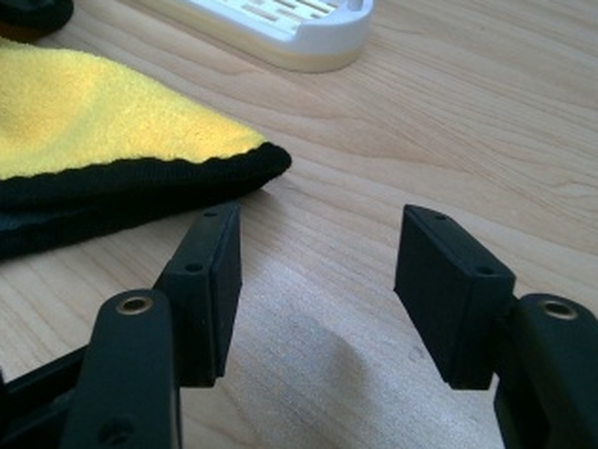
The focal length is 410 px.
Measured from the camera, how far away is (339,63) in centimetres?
20.6

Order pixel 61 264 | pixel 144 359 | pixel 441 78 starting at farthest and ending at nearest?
pixel 441 78
pixel 61 264
pixel 144 359

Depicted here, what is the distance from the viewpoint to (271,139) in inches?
6.82

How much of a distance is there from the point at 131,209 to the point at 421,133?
12.7 centimetres

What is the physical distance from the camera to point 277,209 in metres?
0.151

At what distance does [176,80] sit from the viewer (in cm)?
19.0

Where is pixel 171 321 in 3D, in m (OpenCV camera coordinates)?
(-0.020, 0.015, 0.065)

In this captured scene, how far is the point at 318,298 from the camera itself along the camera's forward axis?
0.131 m

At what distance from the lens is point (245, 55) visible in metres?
0.207

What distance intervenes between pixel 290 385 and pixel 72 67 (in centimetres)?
14.0

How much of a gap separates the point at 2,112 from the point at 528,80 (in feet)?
0.819

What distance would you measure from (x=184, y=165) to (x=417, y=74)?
0.145m

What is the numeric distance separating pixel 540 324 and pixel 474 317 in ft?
0.038

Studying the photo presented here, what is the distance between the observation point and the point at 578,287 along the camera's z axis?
0.146 metres

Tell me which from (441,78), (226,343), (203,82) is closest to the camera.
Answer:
(226,343)

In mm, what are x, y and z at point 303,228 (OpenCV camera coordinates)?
(2, 1, 147)

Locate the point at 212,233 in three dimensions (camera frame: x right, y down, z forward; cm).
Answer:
(-1.8, 0.2, 8.6)

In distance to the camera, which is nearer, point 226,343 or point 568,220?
point 226,343

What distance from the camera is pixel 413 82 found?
8.30 inches

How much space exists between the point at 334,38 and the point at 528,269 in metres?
0.131

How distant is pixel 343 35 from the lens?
0.195 meters

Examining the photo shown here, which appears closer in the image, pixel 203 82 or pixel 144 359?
pixel 144 359

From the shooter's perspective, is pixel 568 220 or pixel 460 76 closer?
pixel 568 220
